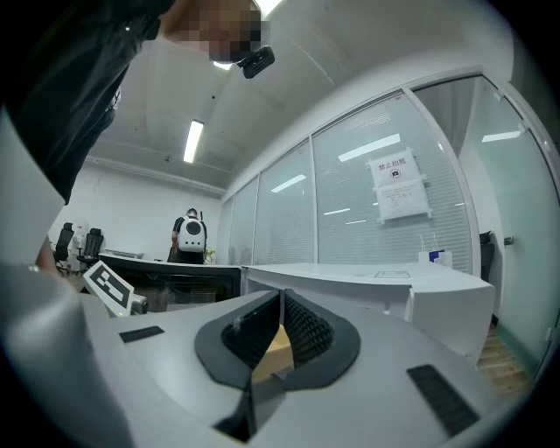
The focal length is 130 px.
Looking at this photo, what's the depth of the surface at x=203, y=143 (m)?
Somewhere near 2.748 m.
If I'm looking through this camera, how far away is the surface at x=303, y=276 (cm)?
Depth: 19.0 cm.
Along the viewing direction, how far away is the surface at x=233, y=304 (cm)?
Maybe 7.9 cm.
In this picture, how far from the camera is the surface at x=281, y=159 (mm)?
It's roughly 1766 mm from the lens.
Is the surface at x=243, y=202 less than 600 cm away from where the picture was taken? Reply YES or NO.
YES
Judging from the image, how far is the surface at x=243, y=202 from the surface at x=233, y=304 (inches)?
Best guess: 100.8 in.
